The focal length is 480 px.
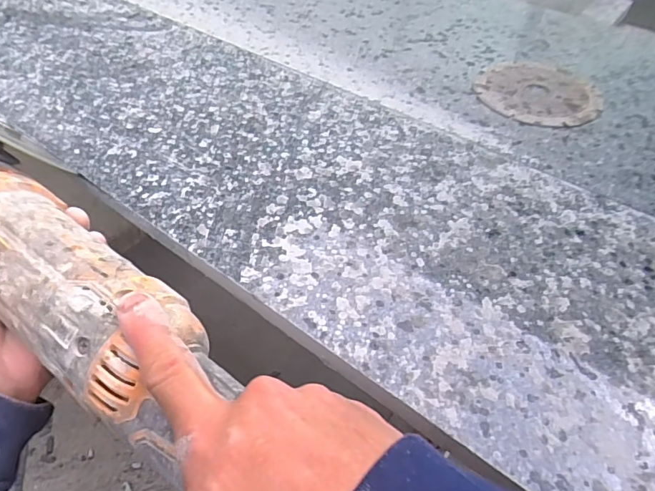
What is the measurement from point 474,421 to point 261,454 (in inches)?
4.48

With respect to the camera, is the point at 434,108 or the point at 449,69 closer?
the point at 434,108

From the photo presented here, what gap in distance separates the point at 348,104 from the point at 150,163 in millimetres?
168

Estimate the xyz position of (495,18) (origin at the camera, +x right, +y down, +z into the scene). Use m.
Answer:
(0.182, -0.246, 0.521)

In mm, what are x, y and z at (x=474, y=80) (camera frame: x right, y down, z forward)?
(132, -148, 431)

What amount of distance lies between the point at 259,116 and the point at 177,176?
0.305 feet

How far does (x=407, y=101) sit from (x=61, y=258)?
295mm

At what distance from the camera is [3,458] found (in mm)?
253

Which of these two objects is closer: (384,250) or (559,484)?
(559,484)

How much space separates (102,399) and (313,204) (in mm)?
172

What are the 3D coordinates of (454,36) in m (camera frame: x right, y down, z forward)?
(0.130, -0.214, 0.490)

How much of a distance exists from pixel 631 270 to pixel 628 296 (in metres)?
0.021

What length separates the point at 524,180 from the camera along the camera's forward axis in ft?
1.113

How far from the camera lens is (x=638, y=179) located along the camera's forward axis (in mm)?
343

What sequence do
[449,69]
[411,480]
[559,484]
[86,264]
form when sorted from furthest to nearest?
[449,69], [86,264], [559,484], [411,480]

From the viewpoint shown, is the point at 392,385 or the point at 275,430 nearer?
the point at 275,430

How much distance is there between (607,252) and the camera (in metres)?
0.295

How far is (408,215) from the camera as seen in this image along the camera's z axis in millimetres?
313

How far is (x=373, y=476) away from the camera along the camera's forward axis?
0.141 m

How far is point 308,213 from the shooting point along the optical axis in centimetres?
31.2

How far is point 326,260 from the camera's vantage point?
0.935ft

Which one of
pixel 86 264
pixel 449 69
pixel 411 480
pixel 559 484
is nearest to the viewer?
pixel 411 480

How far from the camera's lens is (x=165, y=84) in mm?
416
